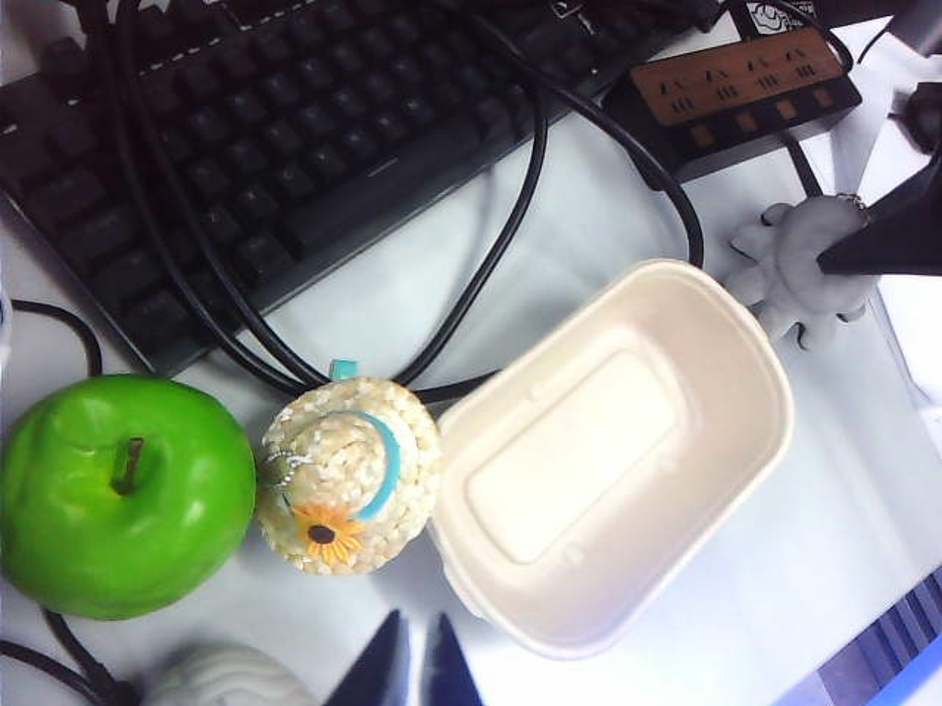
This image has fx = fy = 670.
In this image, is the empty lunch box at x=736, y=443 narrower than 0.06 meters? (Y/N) N
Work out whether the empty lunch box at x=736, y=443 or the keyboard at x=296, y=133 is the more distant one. empty lunch box
